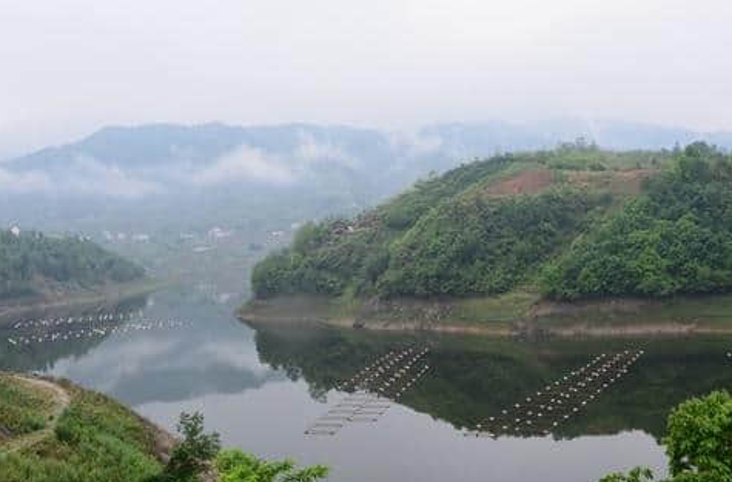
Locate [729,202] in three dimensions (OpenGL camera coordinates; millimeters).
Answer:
(35218, 3723, -77440)

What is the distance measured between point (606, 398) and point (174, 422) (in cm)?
2780

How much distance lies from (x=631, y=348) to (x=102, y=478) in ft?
168

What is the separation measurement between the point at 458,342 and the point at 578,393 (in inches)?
870

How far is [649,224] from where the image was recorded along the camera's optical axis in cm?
7929

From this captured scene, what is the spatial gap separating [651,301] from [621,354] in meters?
11.0

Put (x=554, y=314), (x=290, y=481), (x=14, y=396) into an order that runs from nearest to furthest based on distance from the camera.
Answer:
(x=290, y=481), (x=14, y=396), (x=554, y=314)

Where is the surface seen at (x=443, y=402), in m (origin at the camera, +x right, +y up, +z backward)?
(5.13, -10.86, -52.07)

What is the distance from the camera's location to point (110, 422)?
106 ft

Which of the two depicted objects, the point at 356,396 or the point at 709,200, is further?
the point at 709,200

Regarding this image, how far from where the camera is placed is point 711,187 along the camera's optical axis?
79.7 m

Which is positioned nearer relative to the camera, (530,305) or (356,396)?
(356,396)

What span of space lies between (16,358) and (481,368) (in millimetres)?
46557

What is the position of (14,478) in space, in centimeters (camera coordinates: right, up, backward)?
(-806, -545, -1718)

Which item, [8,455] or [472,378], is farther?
[472,378]

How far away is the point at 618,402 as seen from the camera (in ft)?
158

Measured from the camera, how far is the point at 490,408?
48926mm

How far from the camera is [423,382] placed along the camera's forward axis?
5771 cm

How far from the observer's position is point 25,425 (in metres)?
25.0

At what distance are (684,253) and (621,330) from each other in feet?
32.9

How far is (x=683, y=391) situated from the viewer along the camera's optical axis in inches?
1935

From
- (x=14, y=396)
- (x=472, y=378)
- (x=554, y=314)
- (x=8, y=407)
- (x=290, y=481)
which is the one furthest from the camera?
(x=554, y=314)

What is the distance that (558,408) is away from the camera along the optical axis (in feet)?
156
